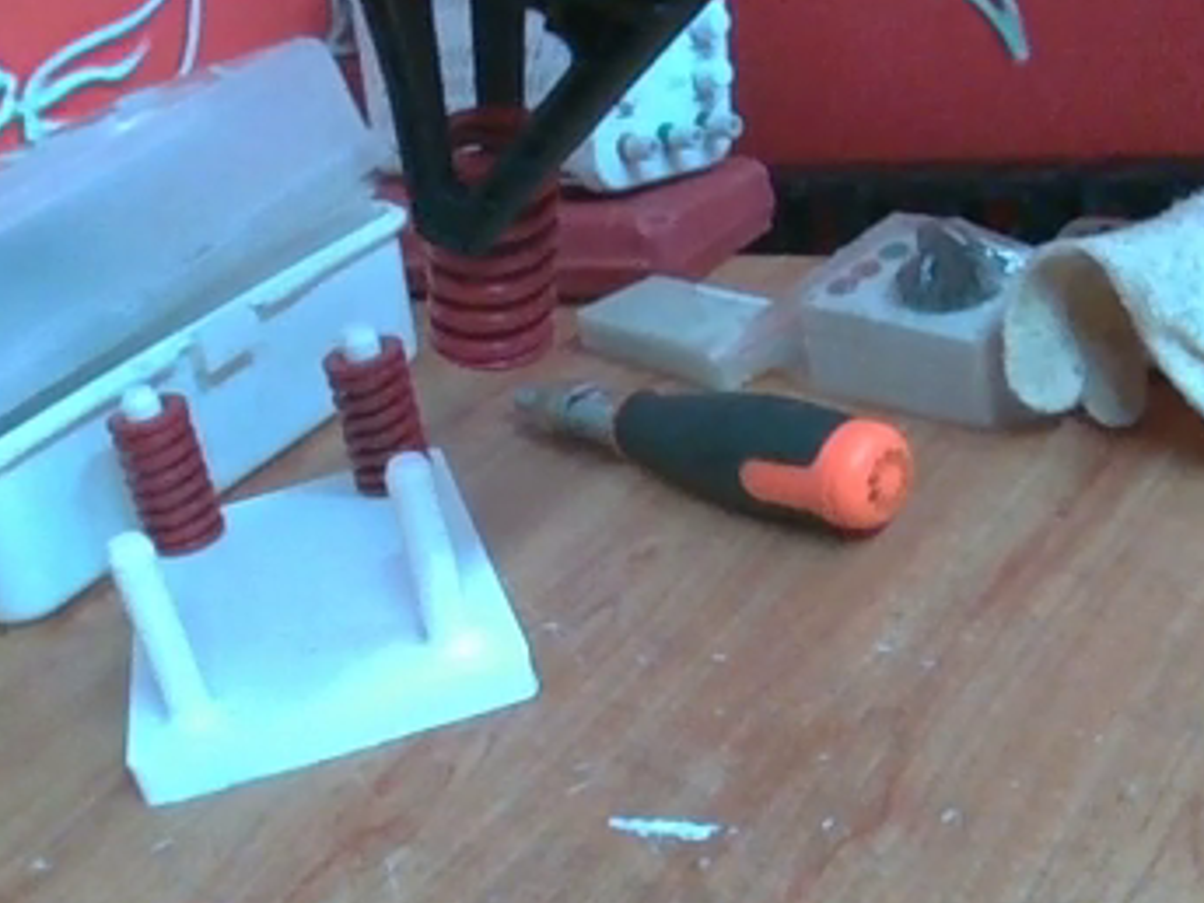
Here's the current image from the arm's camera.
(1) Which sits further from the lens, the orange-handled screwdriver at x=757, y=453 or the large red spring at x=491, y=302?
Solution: orange-handled screwdriver
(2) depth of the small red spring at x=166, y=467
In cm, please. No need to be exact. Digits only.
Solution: 48
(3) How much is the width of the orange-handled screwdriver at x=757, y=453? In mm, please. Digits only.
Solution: 36
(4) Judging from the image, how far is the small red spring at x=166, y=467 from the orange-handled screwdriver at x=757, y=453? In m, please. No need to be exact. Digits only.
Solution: 0.20
